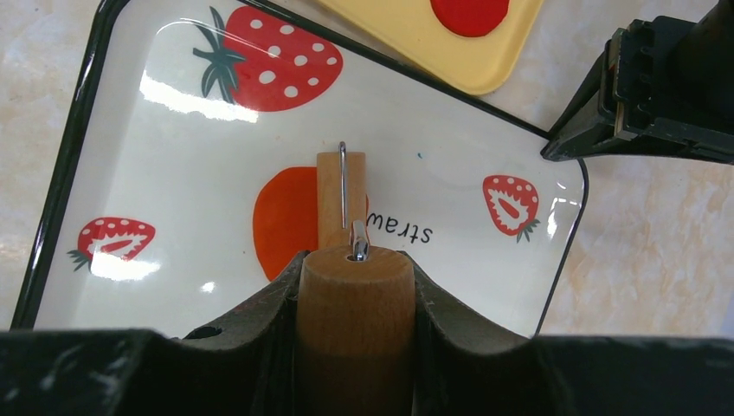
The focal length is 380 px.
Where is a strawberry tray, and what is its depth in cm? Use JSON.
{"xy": [225, 90], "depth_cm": 22.2}
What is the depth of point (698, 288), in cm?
40.8
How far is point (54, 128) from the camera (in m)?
0.200
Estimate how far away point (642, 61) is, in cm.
20.5
